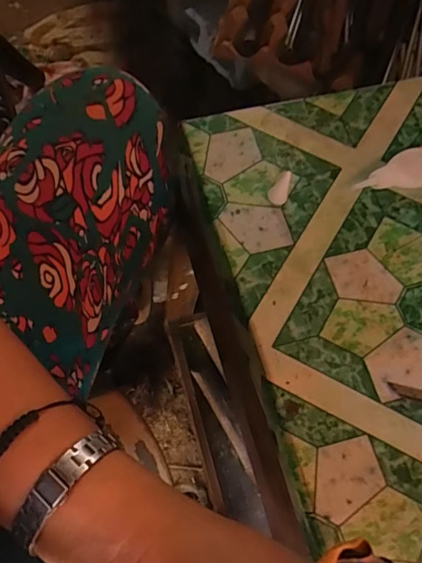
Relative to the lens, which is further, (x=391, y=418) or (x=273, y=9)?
(x=273, y=9)

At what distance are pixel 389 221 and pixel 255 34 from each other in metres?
0.318

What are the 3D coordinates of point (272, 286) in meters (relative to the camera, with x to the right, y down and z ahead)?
(0.043, 0.004, 0.338)

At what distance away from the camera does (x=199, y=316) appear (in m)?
0.838

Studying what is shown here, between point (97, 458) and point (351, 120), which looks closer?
point (97, 458)

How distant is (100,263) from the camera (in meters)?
0.375

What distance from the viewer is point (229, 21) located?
0.567m

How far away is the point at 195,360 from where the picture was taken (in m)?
0.821

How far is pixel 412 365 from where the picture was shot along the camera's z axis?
1.087 ft

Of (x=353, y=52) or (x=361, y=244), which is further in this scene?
(x=353, y=52)

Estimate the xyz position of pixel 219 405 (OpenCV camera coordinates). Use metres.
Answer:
(0.011, 0.215, 0.790)

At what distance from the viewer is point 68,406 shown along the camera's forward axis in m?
0.221

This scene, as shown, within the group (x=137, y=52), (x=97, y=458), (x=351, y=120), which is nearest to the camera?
(x=97, y=458)

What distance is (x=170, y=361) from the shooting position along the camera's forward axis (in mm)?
884

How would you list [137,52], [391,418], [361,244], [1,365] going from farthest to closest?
[137,52], [361,244], [391,418], [1,365]

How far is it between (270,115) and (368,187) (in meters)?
0.098

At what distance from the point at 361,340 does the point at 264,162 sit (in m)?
0.155

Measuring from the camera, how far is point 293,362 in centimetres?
32.1

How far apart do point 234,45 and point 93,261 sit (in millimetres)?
351

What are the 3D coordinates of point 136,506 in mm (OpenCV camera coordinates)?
(-32, 94, 187)

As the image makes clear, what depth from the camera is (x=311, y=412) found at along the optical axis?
31.0 centimetres

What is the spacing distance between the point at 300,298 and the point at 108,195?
16.9 cm

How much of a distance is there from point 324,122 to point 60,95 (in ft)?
0.705
